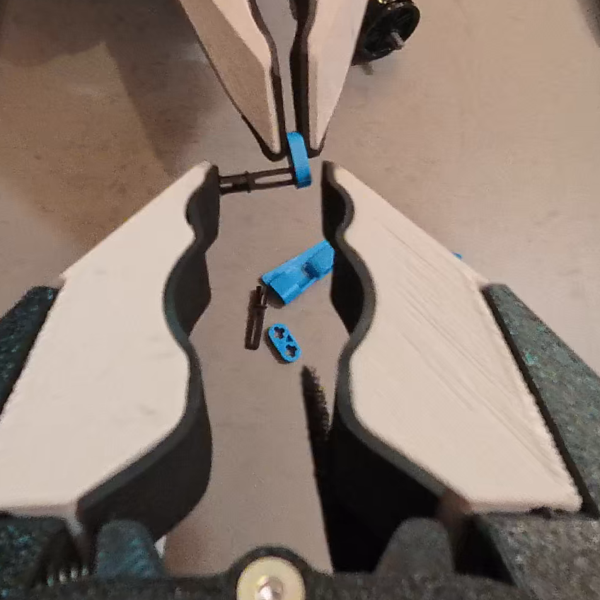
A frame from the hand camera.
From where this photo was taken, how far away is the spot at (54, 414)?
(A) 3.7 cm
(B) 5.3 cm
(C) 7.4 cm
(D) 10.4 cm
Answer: C
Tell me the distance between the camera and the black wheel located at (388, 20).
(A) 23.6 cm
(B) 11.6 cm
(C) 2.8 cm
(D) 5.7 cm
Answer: A
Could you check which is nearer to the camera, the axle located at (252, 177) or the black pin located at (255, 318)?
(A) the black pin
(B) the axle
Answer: B
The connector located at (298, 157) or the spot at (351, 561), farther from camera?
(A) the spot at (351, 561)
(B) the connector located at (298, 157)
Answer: A
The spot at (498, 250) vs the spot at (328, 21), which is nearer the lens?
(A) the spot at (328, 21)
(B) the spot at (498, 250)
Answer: A
